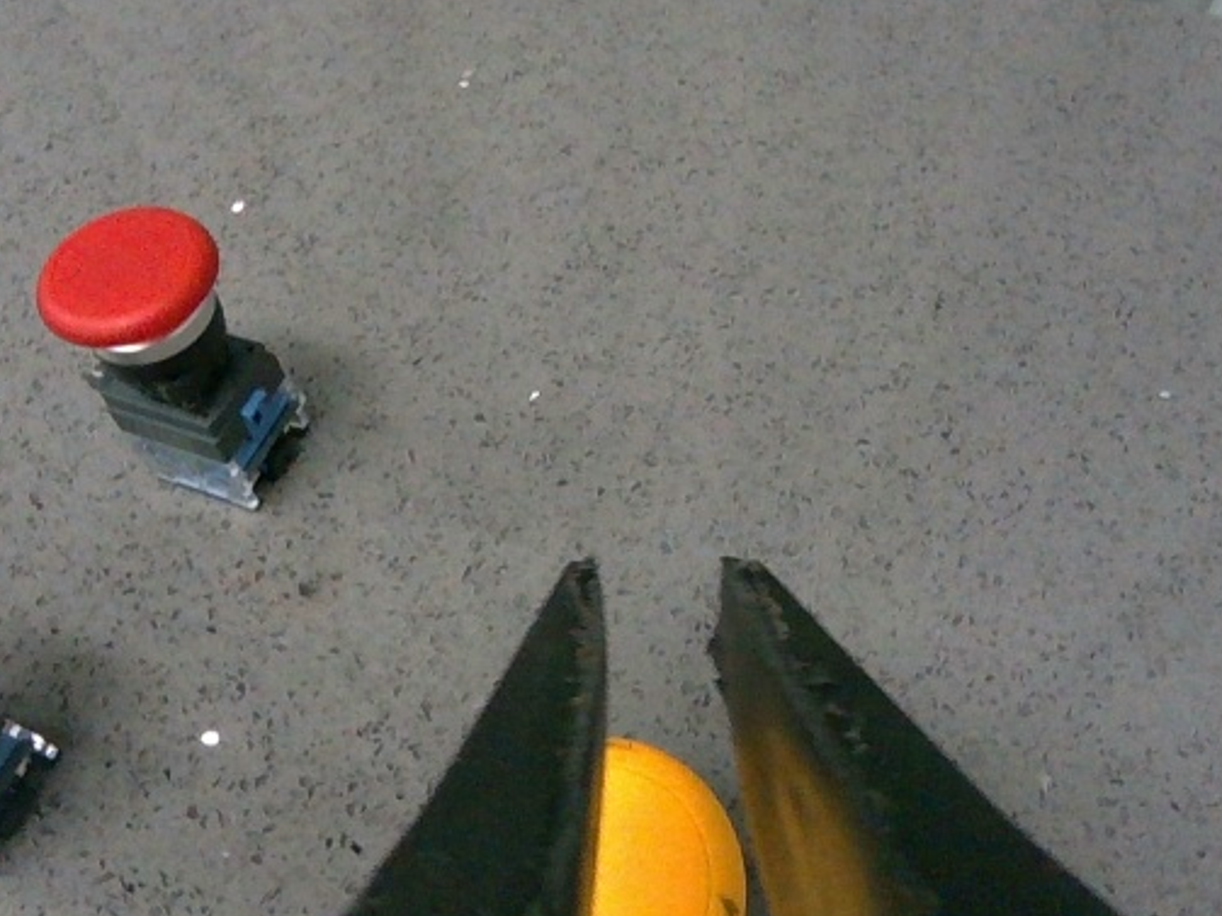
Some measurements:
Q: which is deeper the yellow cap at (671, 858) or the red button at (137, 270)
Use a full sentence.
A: Between the yellow cap at (671, 858) and the red button at (137, 270), the one lying at greater depth is the red button.
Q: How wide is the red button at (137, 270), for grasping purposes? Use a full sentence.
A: The red button at (137, 270) has a width of 3.7cm.
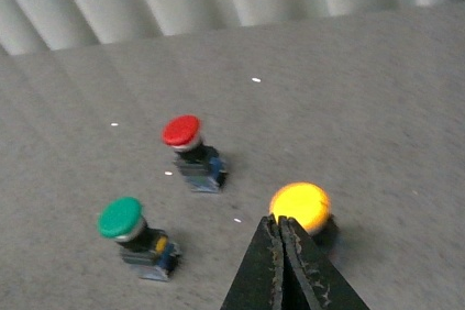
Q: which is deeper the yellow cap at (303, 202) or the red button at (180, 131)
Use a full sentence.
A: Between the yellow cap at (303, 202) and the red button at (180, 131), the one lying at greater depth is the red button.
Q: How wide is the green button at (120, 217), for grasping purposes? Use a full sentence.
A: The green button at (120, 217) has a width of 3.8cm.
